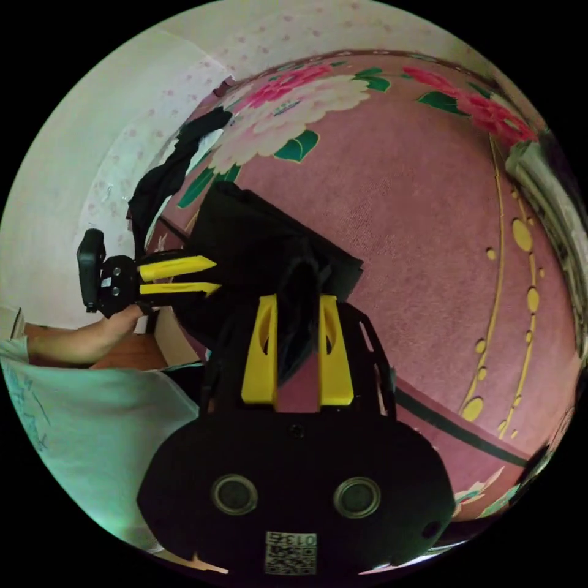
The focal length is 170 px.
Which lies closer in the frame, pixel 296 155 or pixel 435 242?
pixel 435 242

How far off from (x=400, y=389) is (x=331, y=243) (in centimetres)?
24.9

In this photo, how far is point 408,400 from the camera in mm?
193

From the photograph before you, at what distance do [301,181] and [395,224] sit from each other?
8.56 inches

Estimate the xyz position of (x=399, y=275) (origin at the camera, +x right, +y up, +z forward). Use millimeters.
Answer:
(157, 33, 226)

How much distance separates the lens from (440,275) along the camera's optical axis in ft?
0.650

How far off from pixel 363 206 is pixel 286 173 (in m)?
0.209

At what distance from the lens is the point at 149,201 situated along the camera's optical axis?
64.5cm

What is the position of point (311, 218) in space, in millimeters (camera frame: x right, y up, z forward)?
(35, 147, 300)

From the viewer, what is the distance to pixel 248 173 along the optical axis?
1.340 feet

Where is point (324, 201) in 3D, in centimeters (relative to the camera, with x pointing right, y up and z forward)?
(6.0, 18.0, 29.3)

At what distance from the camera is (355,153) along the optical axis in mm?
276

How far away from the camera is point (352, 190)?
0.889ft

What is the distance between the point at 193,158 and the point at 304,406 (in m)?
1.150

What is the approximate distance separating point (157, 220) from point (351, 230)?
3.283 ft

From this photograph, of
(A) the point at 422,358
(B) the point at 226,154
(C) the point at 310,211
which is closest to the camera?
(A) the point at 422,358

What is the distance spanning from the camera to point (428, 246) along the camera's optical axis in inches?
8.22

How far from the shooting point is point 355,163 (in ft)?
0.898

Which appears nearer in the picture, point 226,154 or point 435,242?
point 435,242

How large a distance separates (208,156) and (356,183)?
74.4 centimetres

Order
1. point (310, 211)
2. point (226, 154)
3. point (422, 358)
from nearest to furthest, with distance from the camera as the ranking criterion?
point (422, 358) < point (310, 211) < point (226, 154)

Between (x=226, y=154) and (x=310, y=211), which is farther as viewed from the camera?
(x=226, y=154)

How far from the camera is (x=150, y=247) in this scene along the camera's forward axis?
2.273ft
